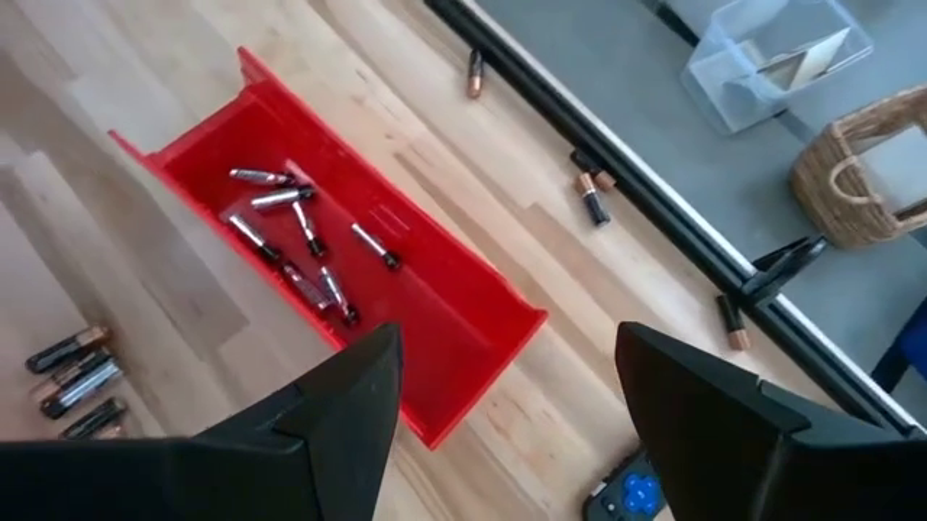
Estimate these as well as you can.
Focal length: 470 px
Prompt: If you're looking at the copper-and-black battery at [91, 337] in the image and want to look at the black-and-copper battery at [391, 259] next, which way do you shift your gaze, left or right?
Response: right

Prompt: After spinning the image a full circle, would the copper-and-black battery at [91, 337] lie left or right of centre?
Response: left

